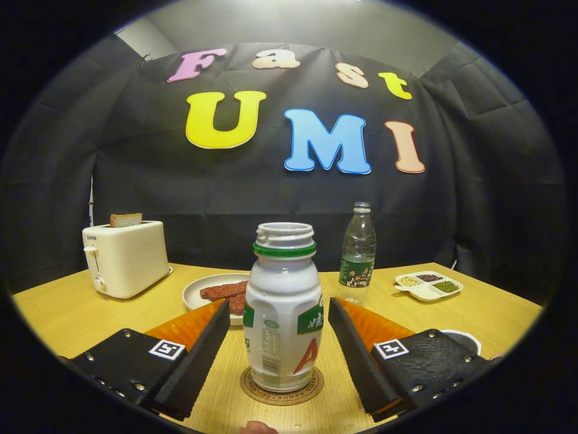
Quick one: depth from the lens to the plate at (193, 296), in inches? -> 11.8
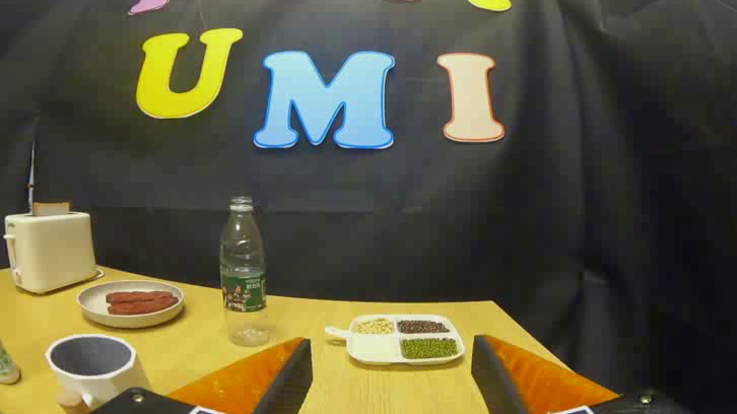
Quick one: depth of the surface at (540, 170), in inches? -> 28.1
